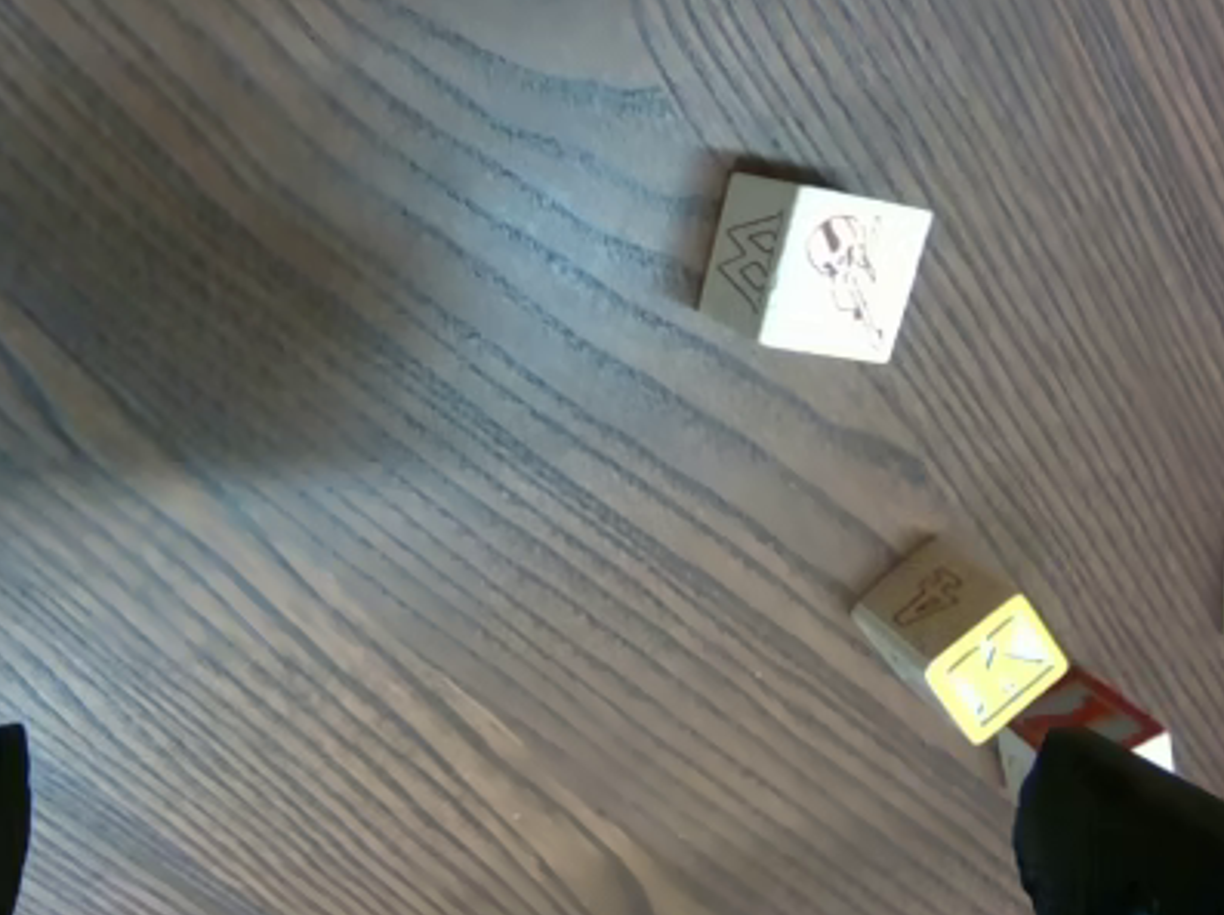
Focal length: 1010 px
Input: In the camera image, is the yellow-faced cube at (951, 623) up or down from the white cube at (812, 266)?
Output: down
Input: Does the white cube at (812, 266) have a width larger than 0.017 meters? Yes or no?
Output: yes
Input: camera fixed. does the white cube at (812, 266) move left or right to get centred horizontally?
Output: left
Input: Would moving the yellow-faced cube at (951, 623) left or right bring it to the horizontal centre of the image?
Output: left
